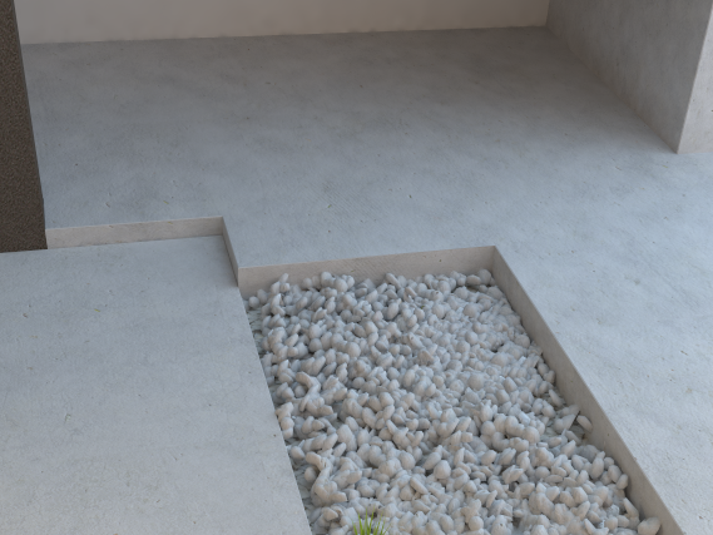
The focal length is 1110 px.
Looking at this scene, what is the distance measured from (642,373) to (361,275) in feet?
2.66

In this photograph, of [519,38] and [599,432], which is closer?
[599,432]

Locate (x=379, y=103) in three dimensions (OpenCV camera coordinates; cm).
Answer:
(8, -55, 380)

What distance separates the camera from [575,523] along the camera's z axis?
222 centimetres

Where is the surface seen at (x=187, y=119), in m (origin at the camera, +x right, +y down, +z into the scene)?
(-0.54, -0.46, 3.61)

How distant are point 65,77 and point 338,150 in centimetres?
103

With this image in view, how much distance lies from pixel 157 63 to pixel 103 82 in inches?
9.4

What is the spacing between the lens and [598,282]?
2.90 meters

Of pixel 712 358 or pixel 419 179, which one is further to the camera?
pixel 419 179

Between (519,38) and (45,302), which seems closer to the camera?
(45,302)

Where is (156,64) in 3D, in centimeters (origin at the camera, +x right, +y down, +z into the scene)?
(-69, -70, 397)

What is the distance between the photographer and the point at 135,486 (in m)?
2.26

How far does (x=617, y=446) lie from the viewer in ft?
7.82

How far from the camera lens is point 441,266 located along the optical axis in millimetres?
3032

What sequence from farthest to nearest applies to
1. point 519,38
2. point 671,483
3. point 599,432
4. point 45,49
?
point 519,38 > point 45,49 > point 599,432 > point 671,483

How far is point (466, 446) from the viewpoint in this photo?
245 centimetres

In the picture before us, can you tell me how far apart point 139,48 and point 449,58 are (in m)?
1.12

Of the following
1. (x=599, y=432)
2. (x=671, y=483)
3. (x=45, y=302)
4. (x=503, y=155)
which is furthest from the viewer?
(x=503, y=155)

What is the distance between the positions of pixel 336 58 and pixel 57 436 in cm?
214

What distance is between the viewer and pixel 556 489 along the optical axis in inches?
89.8

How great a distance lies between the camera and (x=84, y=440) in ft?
7.79

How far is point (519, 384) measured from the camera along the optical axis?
2.65 m

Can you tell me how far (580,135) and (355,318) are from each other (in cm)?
125
